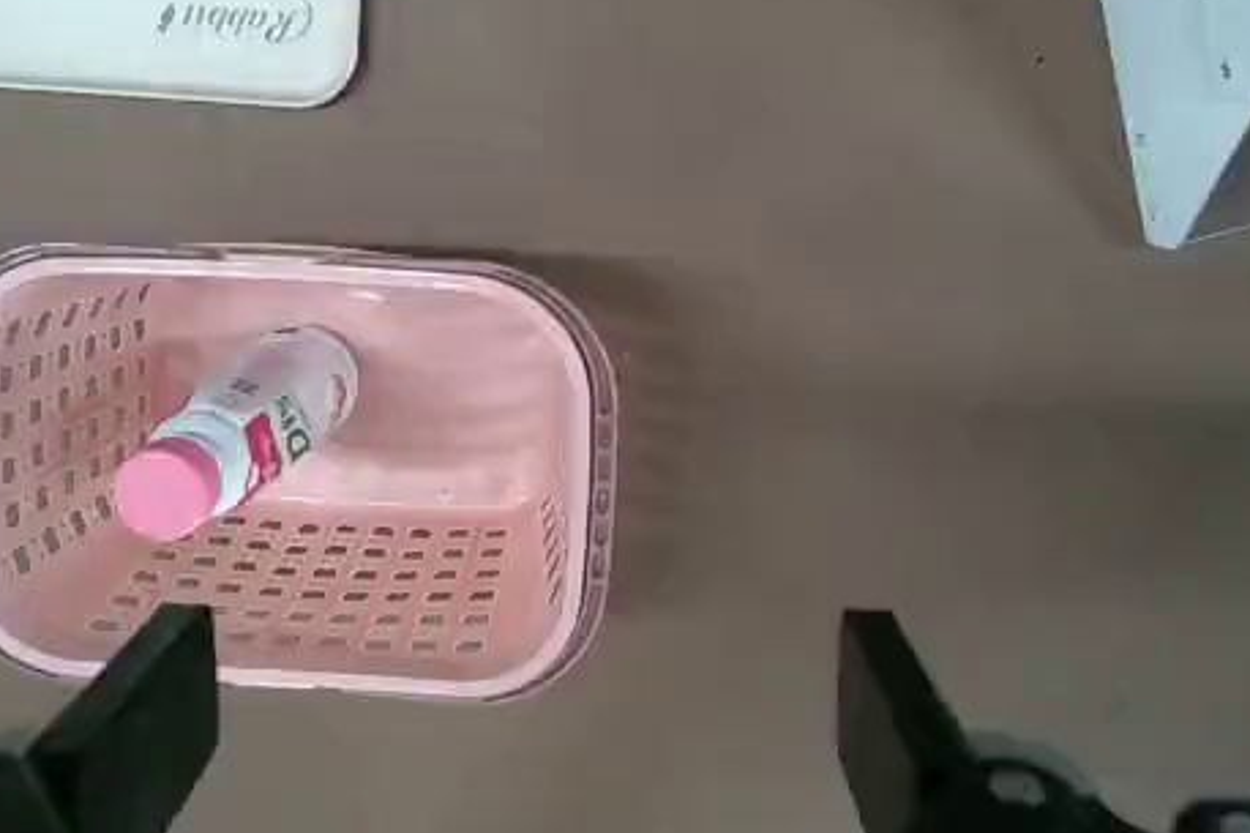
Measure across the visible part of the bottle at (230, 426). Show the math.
True size ≈ 5.3 cm
Edge pixels: (199, 389), (274, 479)
Apparent size = sqrt((274 - 199)^2 + (479 - 389)^2) = 117 px
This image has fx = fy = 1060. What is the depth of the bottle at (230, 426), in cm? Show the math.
Distance from the camera = focal length * true size / apparent size = 1060 * 5.3 / 117 = 48.0 cm
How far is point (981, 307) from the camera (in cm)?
61.8
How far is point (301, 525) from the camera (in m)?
0.62
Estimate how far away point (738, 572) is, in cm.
64.3
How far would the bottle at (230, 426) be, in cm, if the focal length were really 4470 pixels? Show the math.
Distance from the camera = focal length * true size / apparent size = 4470 * 5.3 / 117 = 202.5 cm
